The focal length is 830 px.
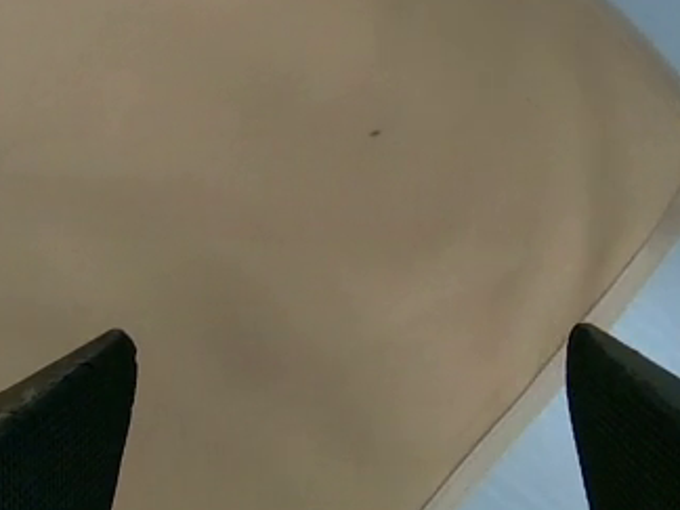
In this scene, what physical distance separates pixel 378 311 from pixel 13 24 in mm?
141

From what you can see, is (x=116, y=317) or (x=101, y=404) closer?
(x=101, y=404)

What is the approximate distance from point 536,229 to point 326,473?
3.88 inches

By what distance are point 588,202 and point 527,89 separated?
40 mm

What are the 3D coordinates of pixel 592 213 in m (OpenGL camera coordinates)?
(0.079, 0.013, -0.257)

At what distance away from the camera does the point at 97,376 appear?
0.130 metres

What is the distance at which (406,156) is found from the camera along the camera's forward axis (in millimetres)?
254

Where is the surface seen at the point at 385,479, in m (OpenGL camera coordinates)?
(0.014, -0.068, -0.250)

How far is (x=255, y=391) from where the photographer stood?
0.814 ft

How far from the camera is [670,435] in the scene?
103mm

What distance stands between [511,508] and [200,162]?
0.466ft

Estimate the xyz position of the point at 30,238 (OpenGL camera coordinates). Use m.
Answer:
(-0.092, 0.005, -0.246)

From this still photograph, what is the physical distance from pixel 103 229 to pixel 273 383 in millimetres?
69

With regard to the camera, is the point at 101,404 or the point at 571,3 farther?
the point at 571,3

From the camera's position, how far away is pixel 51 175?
0.247 metres

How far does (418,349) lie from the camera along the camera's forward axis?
252 millimetres

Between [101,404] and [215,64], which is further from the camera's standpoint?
[215,64]

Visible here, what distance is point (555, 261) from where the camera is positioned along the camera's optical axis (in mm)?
256

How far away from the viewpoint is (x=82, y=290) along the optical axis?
24.6cm

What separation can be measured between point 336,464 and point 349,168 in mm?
90

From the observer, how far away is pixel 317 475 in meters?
0.248
